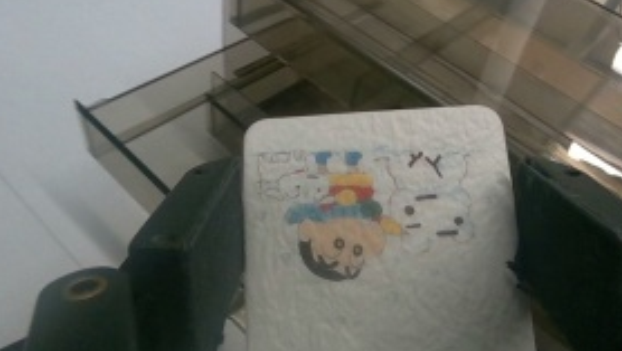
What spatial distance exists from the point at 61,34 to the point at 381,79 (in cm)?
24.0

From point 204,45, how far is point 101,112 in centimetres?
15.0

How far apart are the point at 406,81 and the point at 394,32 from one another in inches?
1.18

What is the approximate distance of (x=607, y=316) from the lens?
6.6 cm

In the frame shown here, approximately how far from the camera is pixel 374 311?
8.3cm

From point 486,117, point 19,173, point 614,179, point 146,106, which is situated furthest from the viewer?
point 19,173

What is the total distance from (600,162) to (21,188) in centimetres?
26.0

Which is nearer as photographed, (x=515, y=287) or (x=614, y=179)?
(x=515, y=287)

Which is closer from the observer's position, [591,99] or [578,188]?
[578,188]

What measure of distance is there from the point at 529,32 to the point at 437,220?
0.17 meters

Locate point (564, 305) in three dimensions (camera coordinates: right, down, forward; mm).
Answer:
(41, 21, 76)

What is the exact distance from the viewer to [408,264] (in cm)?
8.5

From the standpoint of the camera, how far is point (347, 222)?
86 mm

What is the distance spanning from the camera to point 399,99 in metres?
0.18

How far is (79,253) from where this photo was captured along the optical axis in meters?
0.23

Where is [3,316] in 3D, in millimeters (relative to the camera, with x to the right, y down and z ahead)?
(-126, 58, 206)

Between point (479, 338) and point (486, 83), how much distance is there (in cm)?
13.1

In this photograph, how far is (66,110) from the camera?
0.927 ft

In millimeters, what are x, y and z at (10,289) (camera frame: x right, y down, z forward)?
(-128, 49, 214)

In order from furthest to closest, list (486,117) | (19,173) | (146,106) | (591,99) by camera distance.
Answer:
1. (19,173)
2. (146,106)
3. (591,99)
4. (486,117)

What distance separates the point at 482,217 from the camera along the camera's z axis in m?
0.09

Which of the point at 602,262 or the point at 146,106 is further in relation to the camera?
the point at 146,106

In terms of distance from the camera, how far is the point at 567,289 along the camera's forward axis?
7.5 centimetres
